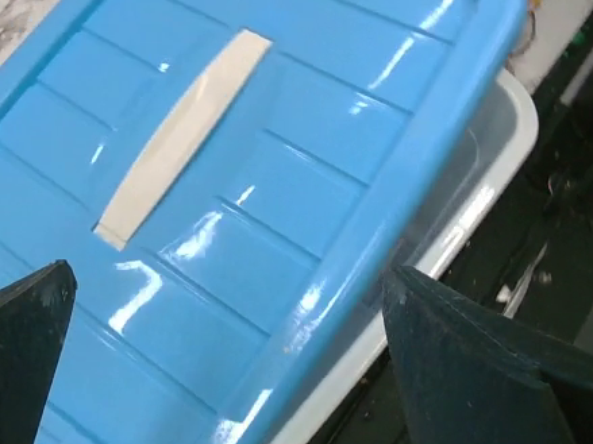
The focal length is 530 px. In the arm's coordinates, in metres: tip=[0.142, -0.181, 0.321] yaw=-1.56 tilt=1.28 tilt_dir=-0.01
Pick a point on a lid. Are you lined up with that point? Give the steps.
Lid: at (388, 22)
Where the gripper would land if it went straight down: (224, 341)
Offset right in the image: about 0.080 m
Offset up in the image: about 0.155 m
Image right, in the arm's axes = (cos(yaw), sin(yaw)) = (cos(-1.56), sin(-1.56)) = (0.011, -1.000)
Image up, in the arm's axes = (-sin(yaw), cos(yaw)) = (1.000, 0.011)
Move = offset right * image right + offset up * image up = 0.080 * (0.011, -1.000) + 0.155 * (1.000, 0.011) = (0.156, -0.078) m
Target = tip + move = (0.142, -0.181) + (0.156, -0.078) = (0.298, -0.259) m
Distance to move = sqrt(0.156^2 + (-0.078)^2) = 0.174 m
Lined up (within 0.02 m)? 0.174 >= 0.02, so no
